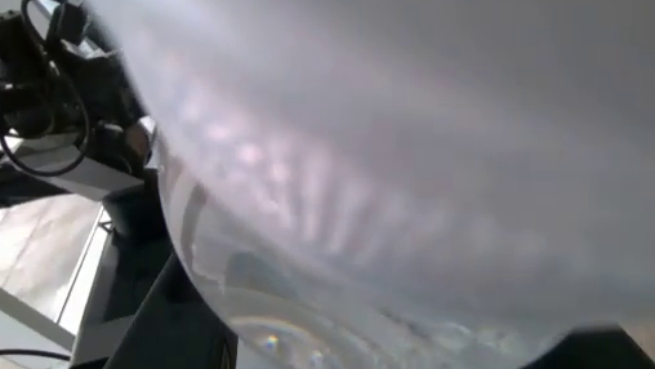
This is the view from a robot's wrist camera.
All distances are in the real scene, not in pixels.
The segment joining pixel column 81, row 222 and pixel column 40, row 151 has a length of 1.8 metres.
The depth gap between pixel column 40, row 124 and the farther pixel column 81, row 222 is 1.5 metres.
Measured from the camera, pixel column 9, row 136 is 0.4 metres away.
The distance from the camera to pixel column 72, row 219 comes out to 2.0 metres.
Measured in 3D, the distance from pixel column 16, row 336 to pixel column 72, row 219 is 0.7 metres.
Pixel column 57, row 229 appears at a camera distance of 2.0 metres.
